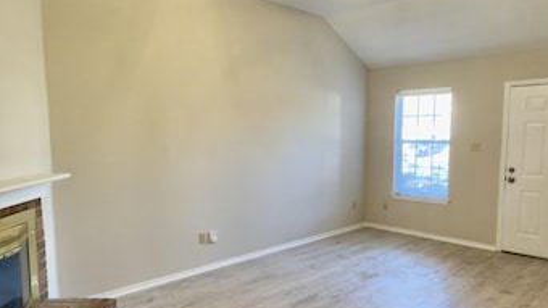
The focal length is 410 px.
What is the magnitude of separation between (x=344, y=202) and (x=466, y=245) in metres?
1.63

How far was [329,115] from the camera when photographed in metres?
5.59

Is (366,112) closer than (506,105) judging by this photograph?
No

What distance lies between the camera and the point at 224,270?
420 cm

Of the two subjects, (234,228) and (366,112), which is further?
(366,112)

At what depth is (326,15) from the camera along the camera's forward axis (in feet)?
17.4

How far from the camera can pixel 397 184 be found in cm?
609

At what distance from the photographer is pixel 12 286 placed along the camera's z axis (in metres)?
2.43

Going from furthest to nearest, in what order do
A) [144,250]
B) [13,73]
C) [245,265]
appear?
[245,265], [144,250], [13,73]

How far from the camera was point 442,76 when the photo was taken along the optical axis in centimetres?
554

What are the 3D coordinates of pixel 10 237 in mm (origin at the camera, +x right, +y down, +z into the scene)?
(-1600, 510, 2422)

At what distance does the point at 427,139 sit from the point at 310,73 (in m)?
1.91

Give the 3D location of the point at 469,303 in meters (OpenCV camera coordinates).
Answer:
(1.63, 1.26, 3.50)

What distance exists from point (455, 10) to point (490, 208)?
7.86 ft

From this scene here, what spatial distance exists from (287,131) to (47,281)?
299 cm

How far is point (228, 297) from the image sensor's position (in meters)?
3.53

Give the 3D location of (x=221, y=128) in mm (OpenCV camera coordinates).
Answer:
(-546, -256, 4237)

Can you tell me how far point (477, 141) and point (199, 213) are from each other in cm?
356

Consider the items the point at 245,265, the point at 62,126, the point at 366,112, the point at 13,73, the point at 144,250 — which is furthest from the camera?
the point at 366,112

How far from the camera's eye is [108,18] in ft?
10.9

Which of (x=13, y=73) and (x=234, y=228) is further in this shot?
(x=234, y=228)

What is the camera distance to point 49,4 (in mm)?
2993

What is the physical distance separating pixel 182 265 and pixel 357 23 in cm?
356
